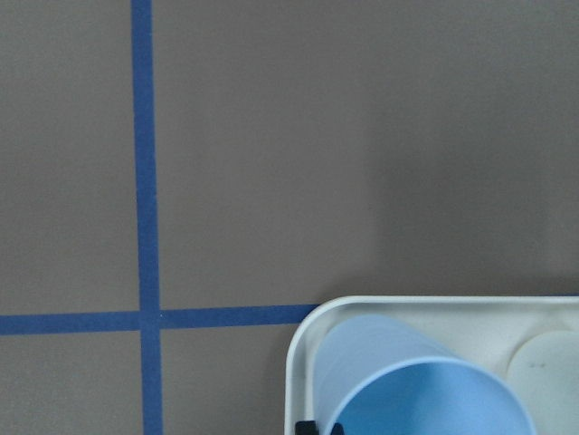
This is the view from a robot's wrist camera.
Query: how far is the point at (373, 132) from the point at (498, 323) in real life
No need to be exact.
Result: As the crow flies, the point at (498, 323) to the point at (373, 132) is 123 mm.
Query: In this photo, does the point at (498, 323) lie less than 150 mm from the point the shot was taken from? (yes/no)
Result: No
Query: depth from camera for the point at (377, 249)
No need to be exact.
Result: In camera coordinates, the point at (377, 249) has a depth of 222 mm.
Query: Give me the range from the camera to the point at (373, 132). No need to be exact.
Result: The point at (373, 132) is at a depth of 218 mm.
